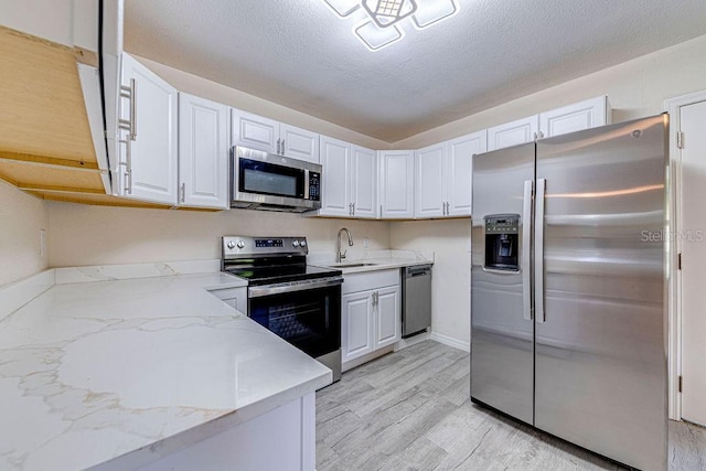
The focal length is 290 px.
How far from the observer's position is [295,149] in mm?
2490

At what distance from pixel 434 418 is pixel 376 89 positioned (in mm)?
2548

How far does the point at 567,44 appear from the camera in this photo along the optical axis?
1.91 metres

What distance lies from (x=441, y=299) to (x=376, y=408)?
1575mm

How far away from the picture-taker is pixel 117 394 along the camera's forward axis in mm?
522

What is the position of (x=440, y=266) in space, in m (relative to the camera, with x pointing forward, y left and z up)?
(3.26, -0.99, -0.35)

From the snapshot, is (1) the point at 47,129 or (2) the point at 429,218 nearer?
(1) the point at 47,129

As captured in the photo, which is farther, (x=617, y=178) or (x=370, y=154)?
(x=370, y=154)

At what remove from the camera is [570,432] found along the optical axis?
1599 mm

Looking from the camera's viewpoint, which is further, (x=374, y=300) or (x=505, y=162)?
(x=374, y=300)

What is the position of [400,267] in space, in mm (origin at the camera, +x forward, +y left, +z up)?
(2990, -497, -331)

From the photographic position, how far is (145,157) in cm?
163

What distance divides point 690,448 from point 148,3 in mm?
3928

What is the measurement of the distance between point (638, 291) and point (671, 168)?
1146 millimetres

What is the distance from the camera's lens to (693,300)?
186 cm

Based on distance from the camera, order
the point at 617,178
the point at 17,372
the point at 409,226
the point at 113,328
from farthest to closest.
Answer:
the point at 409,226
the point at 617,178
the point at 113,328
the point at 17,372

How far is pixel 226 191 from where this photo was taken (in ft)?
7.02

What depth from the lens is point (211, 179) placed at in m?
2.06

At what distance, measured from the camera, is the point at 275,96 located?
8.64 ft

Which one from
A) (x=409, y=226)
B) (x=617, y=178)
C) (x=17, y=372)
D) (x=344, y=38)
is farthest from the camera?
(x=409, y=226)

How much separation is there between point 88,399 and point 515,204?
6.68 feet

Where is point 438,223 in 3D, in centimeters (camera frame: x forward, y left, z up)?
(330, -98, 14)

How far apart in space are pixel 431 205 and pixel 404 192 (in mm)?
358
